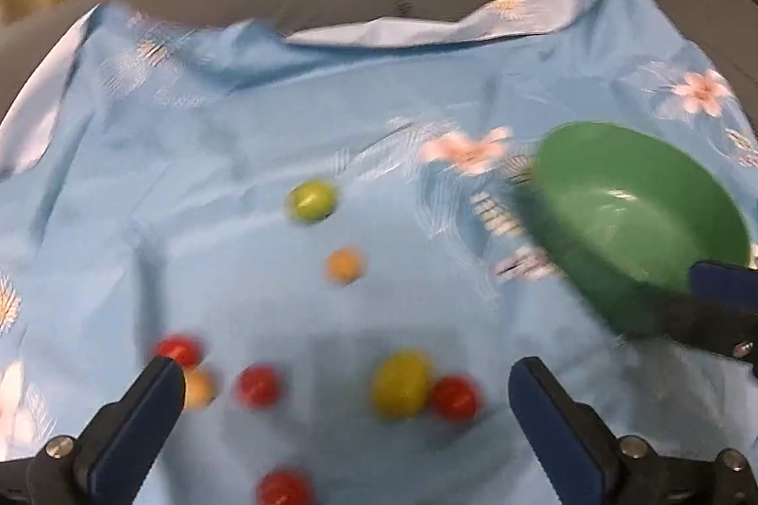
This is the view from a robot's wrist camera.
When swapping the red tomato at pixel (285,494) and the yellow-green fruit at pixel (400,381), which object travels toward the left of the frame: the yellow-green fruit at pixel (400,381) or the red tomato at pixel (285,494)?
The yellow-green fruit.
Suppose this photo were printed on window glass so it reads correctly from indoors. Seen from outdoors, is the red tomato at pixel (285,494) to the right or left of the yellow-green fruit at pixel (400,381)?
Right.
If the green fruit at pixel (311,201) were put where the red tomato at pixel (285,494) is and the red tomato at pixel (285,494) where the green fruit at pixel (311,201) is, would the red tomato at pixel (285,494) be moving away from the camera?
Yes.
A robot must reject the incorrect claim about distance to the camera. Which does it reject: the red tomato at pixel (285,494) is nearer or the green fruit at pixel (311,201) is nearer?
The green fruit is nearer.
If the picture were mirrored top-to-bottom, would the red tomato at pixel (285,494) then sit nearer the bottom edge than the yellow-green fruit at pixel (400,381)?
No.
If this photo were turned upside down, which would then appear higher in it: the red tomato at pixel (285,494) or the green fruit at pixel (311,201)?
The red tomato.
